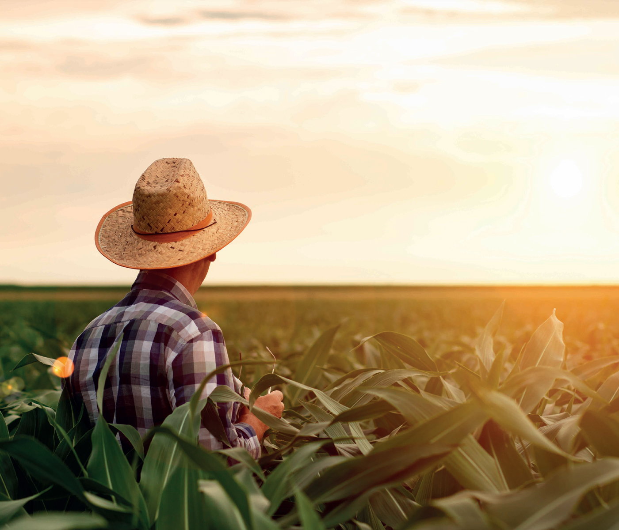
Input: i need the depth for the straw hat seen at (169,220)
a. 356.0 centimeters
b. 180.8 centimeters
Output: b.
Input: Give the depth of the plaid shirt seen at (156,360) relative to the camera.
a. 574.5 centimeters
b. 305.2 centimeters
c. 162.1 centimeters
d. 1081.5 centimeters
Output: c.
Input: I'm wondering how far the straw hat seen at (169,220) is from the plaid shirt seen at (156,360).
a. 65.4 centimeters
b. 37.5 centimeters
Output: b.
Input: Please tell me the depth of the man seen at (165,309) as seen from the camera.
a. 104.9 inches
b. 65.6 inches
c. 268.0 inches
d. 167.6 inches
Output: b.
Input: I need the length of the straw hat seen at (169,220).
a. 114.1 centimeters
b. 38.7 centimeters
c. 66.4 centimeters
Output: b.
